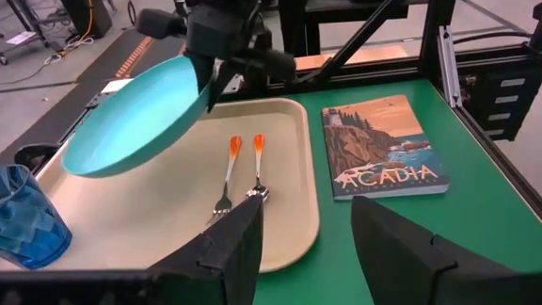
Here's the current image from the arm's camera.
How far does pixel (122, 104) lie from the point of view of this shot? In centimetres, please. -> I'd say 49.5 cm.
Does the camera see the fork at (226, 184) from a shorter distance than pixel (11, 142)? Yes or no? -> yes
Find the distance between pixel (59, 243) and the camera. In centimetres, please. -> Around 40.3 cm.
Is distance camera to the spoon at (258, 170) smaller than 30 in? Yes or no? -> yes
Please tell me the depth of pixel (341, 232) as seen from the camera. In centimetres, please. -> Around 37.5 cm.
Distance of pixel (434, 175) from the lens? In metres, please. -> Roughly 0.408 m from the viewpoint.
